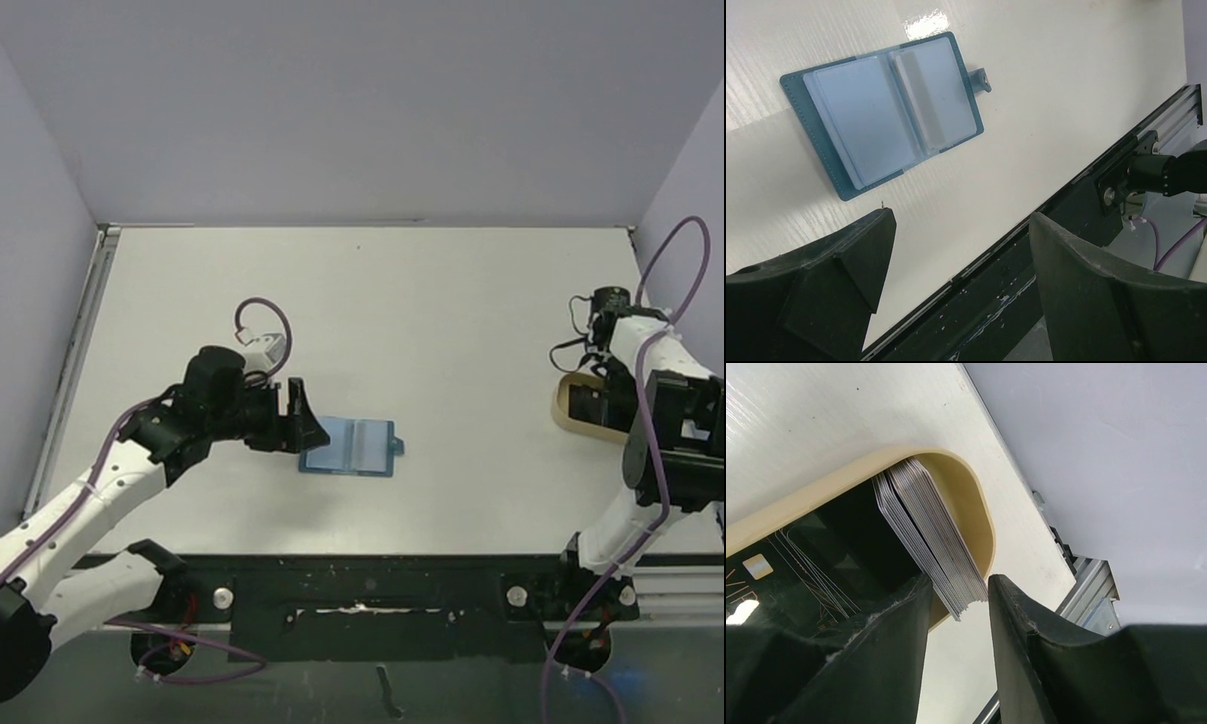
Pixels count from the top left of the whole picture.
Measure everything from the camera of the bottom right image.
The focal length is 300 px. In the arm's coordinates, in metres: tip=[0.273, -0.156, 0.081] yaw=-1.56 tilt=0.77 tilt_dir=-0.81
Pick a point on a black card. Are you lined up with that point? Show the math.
Black card: pixel (816, 558)
Where the gripper would land if lowered straight down: (950, 571)
Error right in the picture: about -0.057 m
Error up in the picture: about 0.008 m
Picture right, in the arm's axes = (cos(yaw), sin(yaw)) = (cos(-1.56), sin(-1.56)) = (0.011, -1.000)
Picture up, in the arm's axes = (-sin(yaw), cos(yaw)) = (1.000, 0.011)
Move = error right * picture right + error up * picture up = -0.057 * (0.011, -1.000) + 0.008 * (1.000, 0.011) = (0.007, 0.057) m
New position = tip + move = (0.273, -0.156) + (0.007, 0.057) = (0.280, -0.099) m
Length of the move = sqrt(0.007^2 + 0.057^2) = 0.057 m
Lined up (within 0.02 m)? 0.057 >= 0.02, so no
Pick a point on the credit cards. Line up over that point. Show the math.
Credit cards: pixel (925, 521)
Where the gripper would land if lowered straight down: (950, 571)
Error right in the picture: about -0.011 m
Error up in the picture: about 0.028 m
Picture right, in the arm's axes = (cos(yaw), sin(yaw)) = (cos(-1.56), sin(-1.56)) = (0.011, -1.000)
Picture up, in the arm's axes = (-sin(yaw), cos(yaw)) = (1.000, 0.011)
Move = error right * picture right + error up * picture up = -0.011 * (0.011, -1.000) + 0.028 * (1.000, 0.011) = (0.028, 0.011) m
New position = tip + move = (0.273, -0.156) + (0.028, 0.011) = (0.301, -0.145) m
Length of the move = sqrt(0.028^2 + 0.011^2) = 0.030 m
Already lined up (within 0.02 m)? 0.030 >= 0.02, so no
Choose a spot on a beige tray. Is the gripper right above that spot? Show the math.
Beige tray: pixel (984, 525)
Where the gripper would land if lowered straight down: (950, 571)
Error right in the picture: about 0.036 m
Error up in the picture: about 0.015 m
Picture right, in the arm's axes = (cos(yaw), sin(yaw)) = (cos(-1.56), sin(-1.56)) = (0.011, -1.000)
Picture up, in the arm's axes = (-sin(yaw), cos(yaw)) = (1.000, 0.011)
Move = error right * picture right + error up * picture up = 0.036 * (0.011, -1.000) + 0.015 * (1.000, 0.011) = (0.015, -0.036) m
New position = tip + move = (0.273, -0.156) + (0.015, -0.036) = (0.288, -0.192) m
Length of the move = sqrt(0.015^2 + (-0.036)^2) = 0.039 m
Lined up (within 0.02 m)? 0.039 >= 0.02, so no
